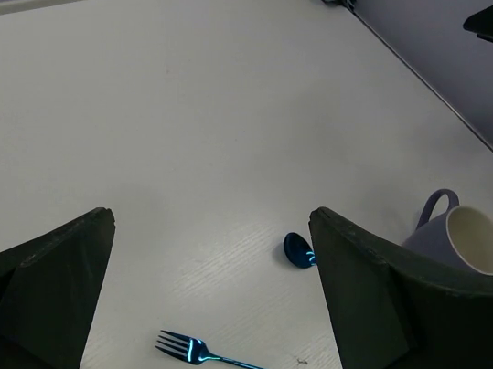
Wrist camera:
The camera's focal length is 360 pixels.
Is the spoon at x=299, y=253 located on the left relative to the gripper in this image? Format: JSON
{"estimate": false}
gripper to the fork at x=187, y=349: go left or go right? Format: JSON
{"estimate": "left"}
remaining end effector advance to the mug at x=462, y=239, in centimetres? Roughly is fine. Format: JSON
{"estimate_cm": 13}
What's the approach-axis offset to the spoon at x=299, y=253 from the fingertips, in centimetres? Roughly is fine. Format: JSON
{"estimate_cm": 12}
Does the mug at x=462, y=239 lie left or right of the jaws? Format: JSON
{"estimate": "right"}
